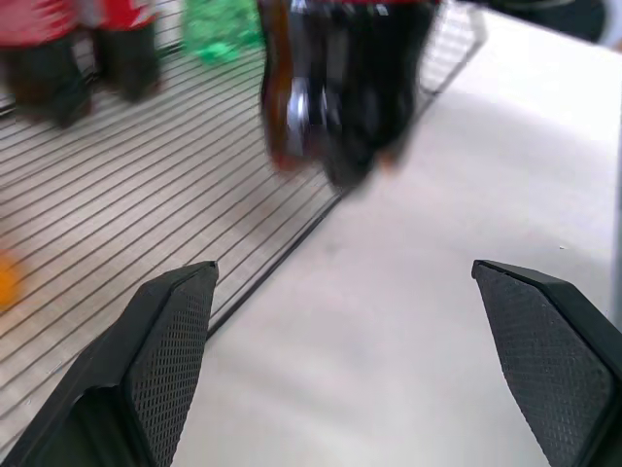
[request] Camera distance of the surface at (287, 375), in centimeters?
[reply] 20.1 centimeters.
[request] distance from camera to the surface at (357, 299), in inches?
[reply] 9.4 inches.
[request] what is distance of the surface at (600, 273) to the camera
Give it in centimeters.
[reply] 28.0 centimeters.
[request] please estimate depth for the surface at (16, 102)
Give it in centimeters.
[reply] 27.3 centimeters.
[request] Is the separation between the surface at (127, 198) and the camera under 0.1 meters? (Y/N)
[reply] N.
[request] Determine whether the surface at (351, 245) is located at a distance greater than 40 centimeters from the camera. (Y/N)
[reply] N.
